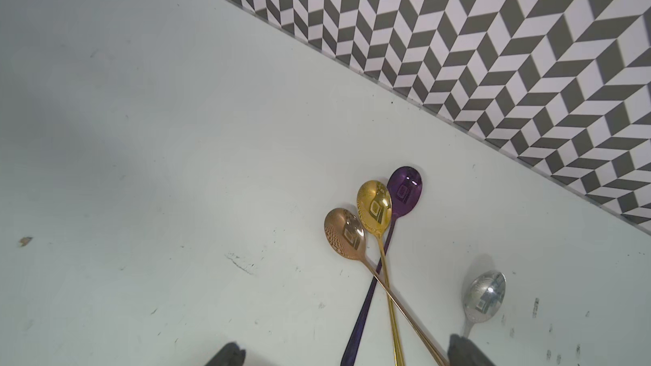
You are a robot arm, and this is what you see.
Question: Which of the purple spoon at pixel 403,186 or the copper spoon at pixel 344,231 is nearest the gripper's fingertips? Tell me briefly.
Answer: Closest is the copper spoon.

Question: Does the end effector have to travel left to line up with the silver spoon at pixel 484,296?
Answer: no

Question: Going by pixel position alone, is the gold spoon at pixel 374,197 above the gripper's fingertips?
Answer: Yes.

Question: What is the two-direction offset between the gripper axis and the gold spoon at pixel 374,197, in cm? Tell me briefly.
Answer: Move the gripper 5.2 cm right and 5.5 cm down.

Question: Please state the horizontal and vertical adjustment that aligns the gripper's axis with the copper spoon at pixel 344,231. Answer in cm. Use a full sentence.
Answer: It's 1.7 cm right and 7.9 cm down in the gripper's frame.

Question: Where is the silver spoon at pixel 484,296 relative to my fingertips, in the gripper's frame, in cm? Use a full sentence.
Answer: Move the gripper 16.4 cm right, 13.2 cm down and 15.3 cm forward.

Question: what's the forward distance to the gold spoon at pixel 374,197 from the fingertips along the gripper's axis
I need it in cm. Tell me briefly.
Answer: 21.7 cm along the approach axis.

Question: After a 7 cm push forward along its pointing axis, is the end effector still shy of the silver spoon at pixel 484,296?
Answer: yes

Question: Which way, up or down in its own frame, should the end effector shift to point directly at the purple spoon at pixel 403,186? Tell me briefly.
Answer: You'd move down.

